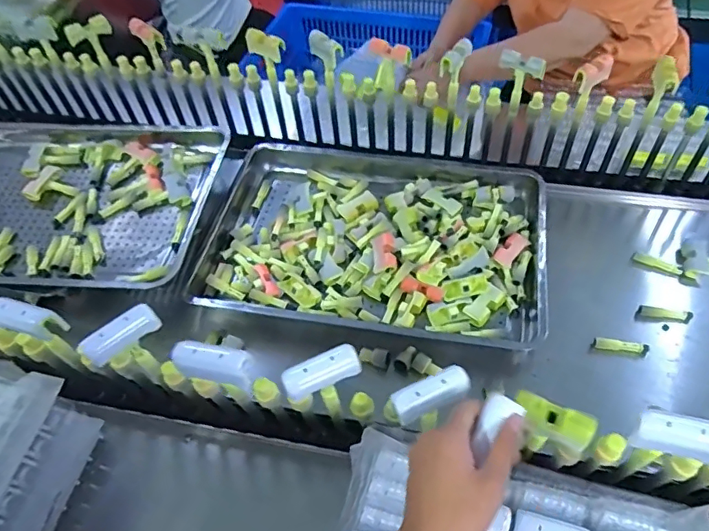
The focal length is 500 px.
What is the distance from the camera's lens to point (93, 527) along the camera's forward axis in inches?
27.69

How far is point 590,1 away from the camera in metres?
0.97

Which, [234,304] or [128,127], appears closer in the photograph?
[234,304]

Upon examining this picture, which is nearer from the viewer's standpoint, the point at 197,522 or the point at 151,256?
the point at 197,522

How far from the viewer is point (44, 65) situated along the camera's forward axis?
110.4cm

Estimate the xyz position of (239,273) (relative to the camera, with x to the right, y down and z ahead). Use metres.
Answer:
(-0.196, 0.015, 0.891)

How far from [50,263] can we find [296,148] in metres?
0.49

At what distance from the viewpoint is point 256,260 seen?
2.955ft

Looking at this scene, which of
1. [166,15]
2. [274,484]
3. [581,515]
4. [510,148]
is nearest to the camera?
[581,515]

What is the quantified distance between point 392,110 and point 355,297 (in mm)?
379

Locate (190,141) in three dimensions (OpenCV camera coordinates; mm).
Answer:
(-328, -251, 1055)

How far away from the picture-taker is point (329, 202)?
0.97 meters

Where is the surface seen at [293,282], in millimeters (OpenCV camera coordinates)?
(-101, 29, 870)

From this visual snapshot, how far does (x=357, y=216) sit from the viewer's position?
94.7cm

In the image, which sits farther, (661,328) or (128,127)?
(128,127)

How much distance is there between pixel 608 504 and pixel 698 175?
0.68 m

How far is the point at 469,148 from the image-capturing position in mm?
993

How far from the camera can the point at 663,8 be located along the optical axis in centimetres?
108.6

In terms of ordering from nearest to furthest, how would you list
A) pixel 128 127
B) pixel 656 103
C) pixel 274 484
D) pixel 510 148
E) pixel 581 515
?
1. pixel 581 515
2. pixel 274 484
3. pixel 656 103
4. pixel 510 148
5. pixel 128 127

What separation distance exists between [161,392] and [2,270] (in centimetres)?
36.6

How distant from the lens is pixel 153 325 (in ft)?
1.88

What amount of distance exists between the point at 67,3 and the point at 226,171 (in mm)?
938

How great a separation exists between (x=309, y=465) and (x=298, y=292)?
284 mm
